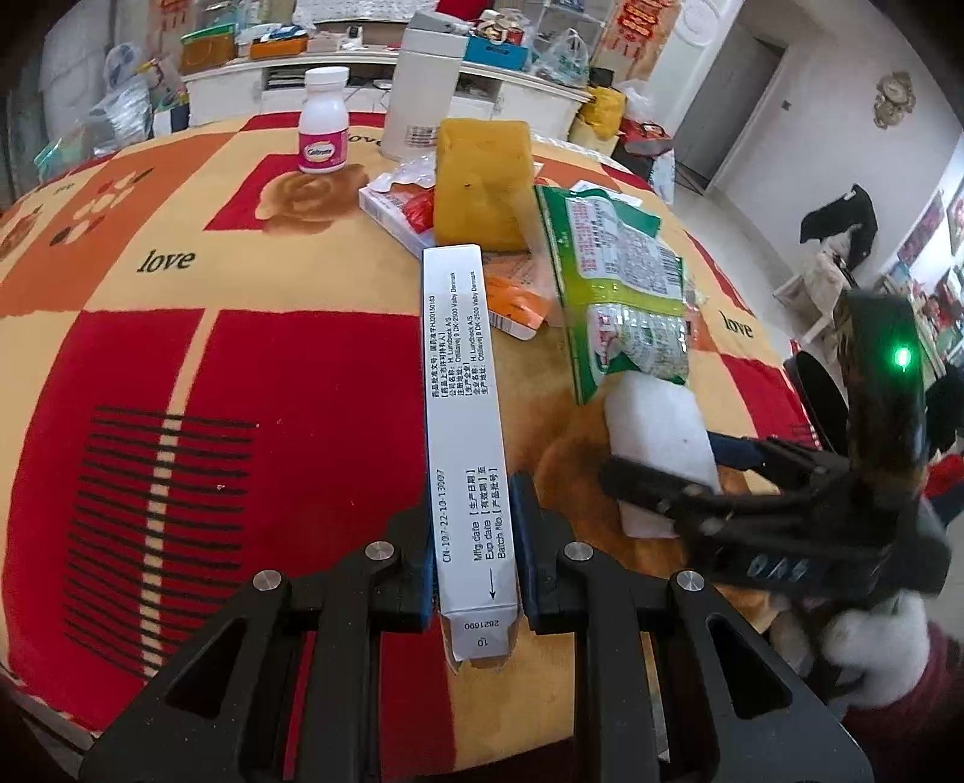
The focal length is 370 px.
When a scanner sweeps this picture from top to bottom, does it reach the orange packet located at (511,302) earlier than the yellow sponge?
No
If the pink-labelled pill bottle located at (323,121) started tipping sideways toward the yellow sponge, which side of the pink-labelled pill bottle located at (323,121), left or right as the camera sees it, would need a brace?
Right
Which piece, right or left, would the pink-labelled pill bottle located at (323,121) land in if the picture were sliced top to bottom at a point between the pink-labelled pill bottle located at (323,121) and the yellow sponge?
Left
